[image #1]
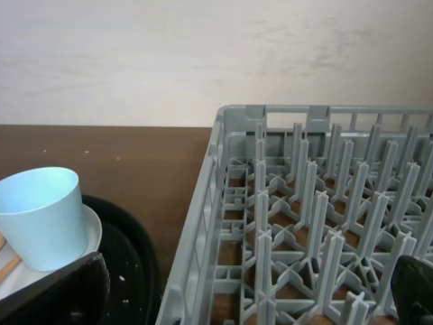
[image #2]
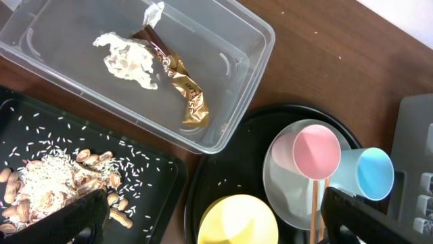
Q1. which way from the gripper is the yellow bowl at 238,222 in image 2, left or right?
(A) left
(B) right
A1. (B) right

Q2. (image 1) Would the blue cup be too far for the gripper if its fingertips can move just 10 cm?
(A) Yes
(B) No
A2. (A) Yes

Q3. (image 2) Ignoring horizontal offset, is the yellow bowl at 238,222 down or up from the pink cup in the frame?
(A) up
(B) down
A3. (B) down

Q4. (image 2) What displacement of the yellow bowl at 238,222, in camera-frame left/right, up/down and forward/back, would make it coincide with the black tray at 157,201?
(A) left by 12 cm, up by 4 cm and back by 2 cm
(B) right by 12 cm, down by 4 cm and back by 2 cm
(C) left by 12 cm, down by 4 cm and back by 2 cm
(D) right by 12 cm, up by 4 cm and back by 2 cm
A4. (A) left by 12 cm, up by 4 cm and back by 2 cm

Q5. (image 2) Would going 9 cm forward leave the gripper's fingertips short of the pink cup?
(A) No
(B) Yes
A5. (B) Yes

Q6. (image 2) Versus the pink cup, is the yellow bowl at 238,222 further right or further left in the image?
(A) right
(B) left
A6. (B) left

